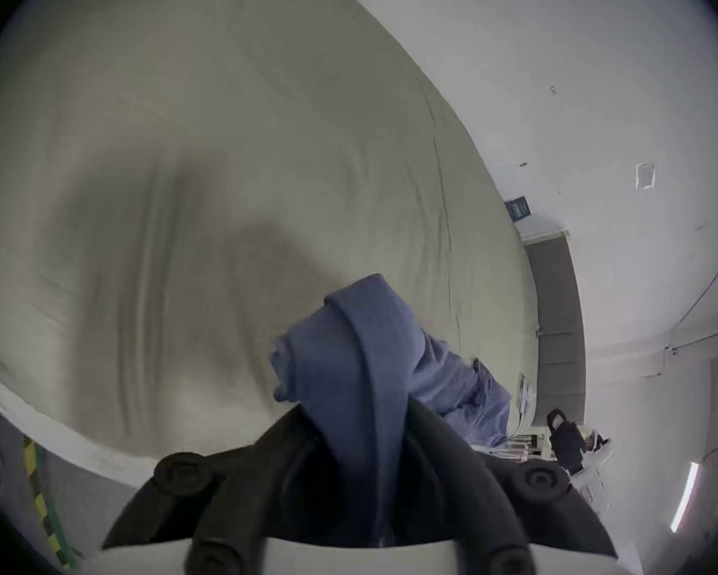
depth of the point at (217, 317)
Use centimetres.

14.7

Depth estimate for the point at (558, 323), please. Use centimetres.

103.7

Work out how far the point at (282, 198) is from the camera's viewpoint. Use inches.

7.5

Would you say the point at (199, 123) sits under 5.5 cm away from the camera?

No.

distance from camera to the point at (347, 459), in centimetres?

7.5

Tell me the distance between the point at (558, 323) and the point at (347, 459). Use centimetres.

145.6

